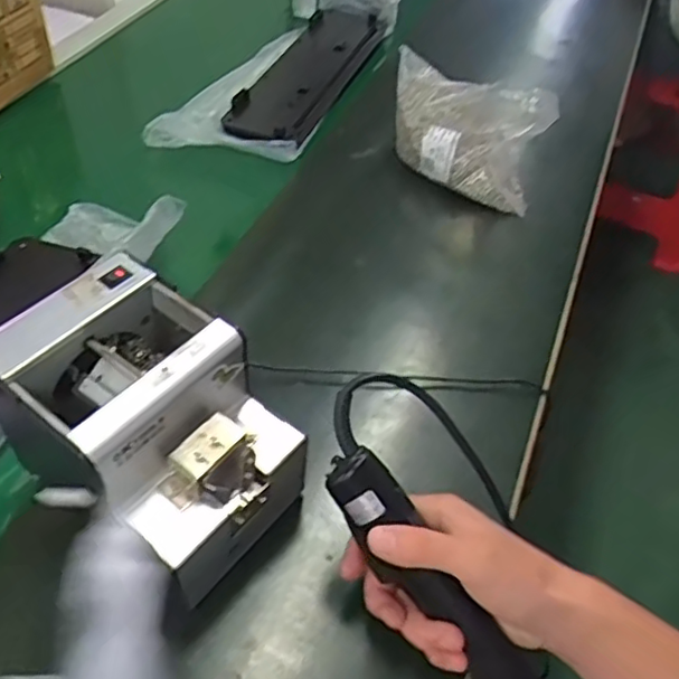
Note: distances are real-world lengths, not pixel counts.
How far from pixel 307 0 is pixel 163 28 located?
1188 millimetres

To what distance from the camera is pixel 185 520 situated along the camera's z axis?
1.439 feet

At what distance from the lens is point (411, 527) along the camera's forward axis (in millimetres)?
425

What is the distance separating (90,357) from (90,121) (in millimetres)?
715

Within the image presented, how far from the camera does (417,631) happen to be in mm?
438

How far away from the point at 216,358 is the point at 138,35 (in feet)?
6.422

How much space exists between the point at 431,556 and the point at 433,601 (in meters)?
0.042

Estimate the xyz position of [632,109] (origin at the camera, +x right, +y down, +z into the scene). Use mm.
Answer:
(682, -537, 1633)

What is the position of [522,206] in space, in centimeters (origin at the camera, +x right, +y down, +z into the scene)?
(20.0, -14.5, 76.5)

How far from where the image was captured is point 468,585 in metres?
0.422

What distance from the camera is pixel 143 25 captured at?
207.9 cm

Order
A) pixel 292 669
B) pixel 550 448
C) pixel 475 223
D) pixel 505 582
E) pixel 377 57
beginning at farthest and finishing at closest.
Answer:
pixel 550 448, pixel 377 57, pixel 475 223, pixel 292 669, pixel 505 582

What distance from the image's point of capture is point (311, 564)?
0.508 metres

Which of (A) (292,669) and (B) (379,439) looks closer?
(A) (292,669)

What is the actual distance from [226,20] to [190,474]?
1773 millimetres

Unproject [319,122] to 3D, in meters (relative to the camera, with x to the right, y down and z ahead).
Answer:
(-0.026, -0.281, 0.906)

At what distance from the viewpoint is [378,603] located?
17.71 inches

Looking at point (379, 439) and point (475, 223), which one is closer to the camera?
point (379, 439)

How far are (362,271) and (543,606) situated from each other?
1.263ft

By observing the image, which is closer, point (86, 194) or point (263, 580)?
point (263, 580)

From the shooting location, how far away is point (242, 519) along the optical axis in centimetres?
46.0

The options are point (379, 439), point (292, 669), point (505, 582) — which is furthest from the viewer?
point (379, 439)

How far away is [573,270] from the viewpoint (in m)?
0.721
